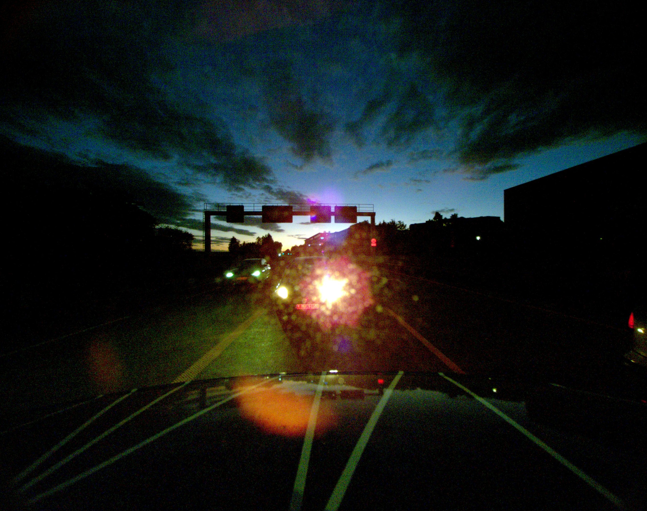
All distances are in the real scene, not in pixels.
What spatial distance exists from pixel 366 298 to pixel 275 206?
23622 millimetres

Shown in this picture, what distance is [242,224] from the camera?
3003 cm

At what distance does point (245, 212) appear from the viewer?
2895cm

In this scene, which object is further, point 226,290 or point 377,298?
point 226,290

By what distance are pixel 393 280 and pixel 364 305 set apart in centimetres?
641

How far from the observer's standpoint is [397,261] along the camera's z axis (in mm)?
18013

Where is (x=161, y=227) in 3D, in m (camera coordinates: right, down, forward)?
(-17.33, -3.24, 24.18)

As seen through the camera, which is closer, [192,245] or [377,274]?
[377,274]

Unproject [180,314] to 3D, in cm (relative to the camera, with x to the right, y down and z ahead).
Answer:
(-441, 172, 694)

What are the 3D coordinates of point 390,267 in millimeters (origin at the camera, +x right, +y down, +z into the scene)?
(6192, 846, 21439)

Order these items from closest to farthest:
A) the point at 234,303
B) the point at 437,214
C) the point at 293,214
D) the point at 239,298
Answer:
the point at 234,303 → the point at 239,298 → the point at 293,214 → the point at 437,214

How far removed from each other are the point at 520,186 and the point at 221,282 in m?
60.7

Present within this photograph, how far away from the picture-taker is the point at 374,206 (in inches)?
1163

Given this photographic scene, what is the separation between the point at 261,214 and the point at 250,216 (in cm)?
144

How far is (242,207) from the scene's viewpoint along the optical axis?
28.9 meters

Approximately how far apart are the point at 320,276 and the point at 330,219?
2424 centimetres

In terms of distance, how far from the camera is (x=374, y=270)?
2002 cm

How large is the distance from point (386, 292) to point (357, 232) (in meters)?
69.8

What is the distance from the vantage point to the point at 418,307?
22.0 ft

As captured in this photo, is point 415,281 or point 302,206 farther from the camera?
point 302,206

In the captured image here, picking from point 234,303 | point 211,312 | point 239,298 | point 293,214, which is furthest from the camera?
point 293,214

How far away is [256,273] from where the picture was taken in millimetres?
12113

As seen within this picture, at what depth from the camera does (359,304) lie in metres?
7.37
